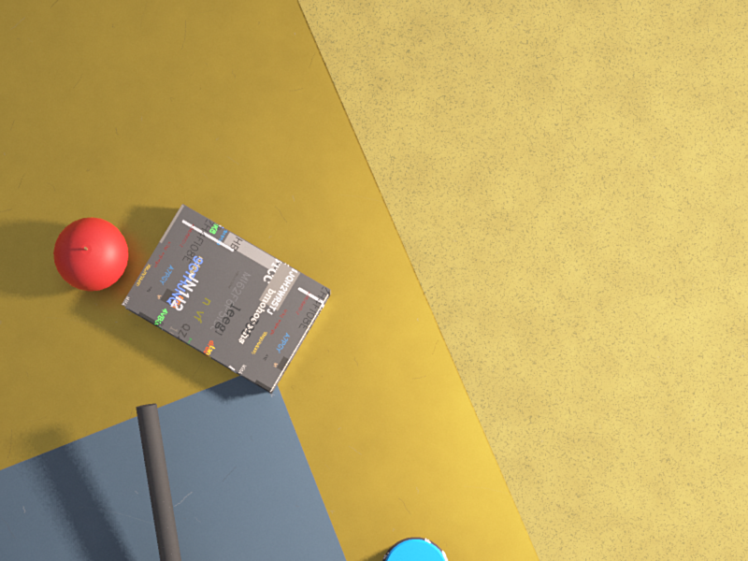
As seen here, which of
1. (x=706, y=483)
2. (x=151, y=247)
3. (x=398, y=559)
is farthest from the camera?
(x=706, y=483)

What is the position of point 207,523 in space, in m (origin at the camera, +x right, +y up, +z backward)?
(-0.177, -0.257, -2.367)

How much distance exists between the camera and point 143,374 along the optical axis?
2389 millimetres

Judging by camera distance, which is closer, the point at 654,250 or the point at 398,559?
the point at 398,559

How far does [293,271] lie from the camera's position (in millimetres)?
2369

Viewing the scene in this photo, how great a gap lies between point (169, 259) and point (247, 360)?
136 mm

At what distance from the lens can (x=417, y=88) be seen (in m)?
3.253

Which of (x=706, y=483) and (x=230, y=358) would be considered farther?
(x=706, y=483)

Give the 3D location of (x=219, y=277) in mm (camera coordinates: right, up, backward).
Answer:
(-164, 3, -2368)

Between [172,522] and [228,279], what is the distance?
0.263 metres

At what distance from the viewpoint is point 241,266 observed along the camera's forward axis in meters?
2.370

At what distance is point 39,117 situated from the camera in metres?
2.426

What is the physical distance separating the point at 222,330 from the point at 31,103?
33.2 cm

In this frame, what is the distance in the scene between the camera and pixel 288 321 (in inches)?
92.99

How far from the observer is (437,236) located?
3225 mm

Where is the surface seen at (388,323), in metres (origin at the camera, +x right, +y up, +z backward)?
(0.016, -0.046, -2.397)

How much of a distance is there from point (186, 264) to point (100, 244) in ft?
0.313

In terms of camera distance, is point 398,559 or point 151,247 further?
point 151,247

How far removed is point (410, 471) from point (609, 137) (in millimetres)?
1006

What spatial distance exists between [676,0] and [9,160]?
122.6 centimetres

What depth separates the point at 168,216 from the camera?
7.913 ft

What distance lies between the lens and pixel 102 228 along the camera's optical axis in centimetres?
234.7

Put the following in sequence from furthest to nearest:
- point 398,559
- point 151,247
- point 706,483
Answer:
point 706,483 > point 151,247 > point 398,559
